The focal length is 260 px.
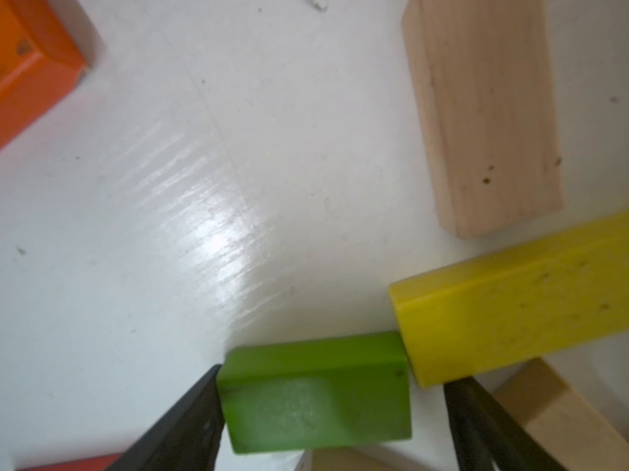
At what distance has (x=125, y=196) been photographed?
3.36 inches

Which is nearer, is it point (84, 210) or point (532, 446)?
point (532, 446)

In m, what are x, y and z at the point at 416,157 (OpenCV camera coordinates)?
(0.032, -0.022, 0.080)

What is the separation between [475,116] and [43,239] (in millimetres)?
135

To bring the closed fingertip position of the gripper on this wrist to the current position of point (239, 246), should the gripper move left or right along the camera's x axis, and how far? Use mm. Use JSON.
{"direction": "left", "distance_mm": 30}

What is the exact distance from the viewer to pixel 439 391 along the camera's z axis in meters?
0.099

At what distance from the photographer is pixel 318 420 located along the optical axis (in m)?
0.086

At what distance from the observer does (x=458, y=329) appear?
0.079 metres

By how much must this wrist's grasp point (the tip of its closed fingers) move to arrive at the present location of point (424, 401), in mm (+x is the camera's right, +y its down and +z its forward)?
(37, 10, 5)

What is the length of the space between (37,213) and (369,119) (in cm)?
10.7

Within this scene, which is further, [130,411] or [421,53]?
[130,411]

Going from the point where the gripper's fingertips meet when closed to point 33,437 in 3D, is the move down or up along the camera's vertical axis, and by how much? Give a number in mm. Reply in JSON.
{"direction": "down", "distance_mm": 23}

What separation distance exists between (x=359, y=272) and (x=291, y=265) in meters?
0.023

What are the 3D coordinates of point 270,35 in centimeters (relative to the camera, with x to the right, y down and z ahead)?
(-1.2, -5.2, 7.3)

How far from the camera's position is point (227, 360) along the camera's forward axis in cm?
9.2

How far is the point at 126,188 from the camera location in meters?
0.085

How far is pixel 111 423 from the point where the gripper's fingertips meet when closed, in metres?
0.085

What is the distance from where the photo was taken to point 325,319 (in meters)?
0.094

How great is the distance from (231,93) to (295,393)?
0.285 ft

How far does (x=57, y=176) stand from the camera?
3.32 inches

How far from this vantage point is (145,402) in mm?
103

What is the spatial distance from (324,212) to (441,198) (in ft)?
0.118

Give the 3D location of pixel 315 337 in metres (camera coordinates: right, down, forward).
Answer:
(0.001, 0.034, 0.096)

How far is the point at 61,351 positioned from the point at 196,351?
0.047m

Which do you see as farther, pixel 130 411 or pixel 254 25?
pixel 130 411
